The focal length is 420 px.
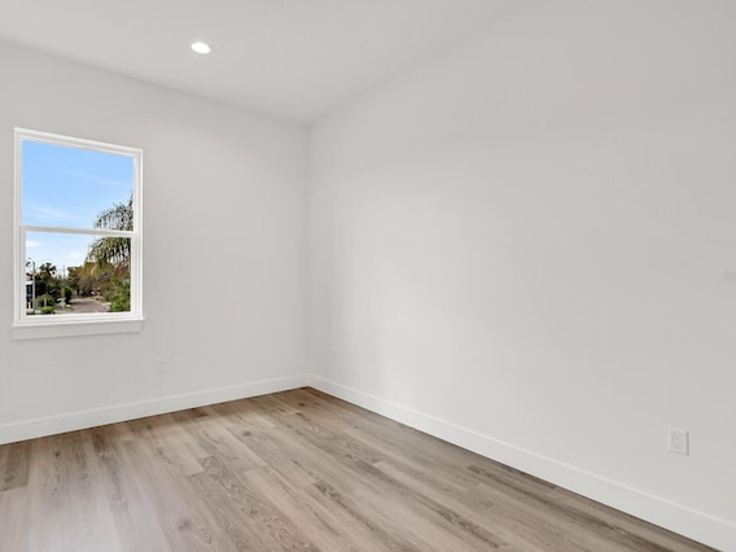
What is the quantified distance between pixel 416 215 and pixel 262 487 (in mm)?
2200

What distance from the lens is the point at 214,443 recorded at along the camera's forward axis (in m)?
3.04

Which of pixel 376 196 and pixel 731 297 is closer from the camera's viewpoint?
pixel 731 297

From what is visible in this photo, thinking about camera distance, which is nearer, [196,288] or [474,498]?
[474,498]

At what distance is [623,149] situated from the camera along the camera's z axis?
2215 millimetres

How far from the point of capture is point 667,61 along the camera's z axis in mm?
2061

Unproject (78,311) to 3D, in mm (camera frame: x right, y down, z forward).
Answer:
(-2350, 289, 3367)

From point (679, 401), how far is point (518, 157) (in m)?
1.58

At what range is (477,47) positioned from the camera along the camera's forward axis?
292cm

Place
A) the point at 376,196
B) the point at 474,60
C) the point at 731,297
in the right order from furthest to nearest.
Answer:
1. the point at 376,196
2. the point at 474,60
3. the point at 731,297

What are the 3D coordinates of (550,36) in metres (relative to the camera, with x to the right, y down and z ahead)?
(1.07, -1.41, 2.51)

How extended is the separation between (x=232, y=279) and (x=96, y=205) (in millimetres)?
1295

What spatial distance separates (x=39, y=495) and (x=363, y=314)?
2.56m

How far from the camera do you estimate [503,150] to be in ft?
9.11

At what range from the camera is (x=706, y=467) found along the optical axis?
194 cm

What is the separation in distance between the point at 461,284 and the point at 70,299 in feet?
10.1

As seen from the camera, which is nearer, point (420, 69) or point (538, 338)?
point (538, 338)

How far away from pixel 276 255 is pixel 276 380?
4.28 ft

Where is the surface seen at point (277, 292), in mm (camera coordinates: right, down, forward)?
(-955, 171, 4441)

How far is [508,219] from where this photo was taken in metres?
2.74

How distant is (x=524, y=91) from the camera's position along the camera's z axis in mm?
2659

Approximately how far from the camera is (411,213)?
3434 mm

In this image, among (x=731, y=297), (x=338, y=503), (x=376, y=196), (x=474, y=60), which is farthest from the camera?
(x=376, y=196)
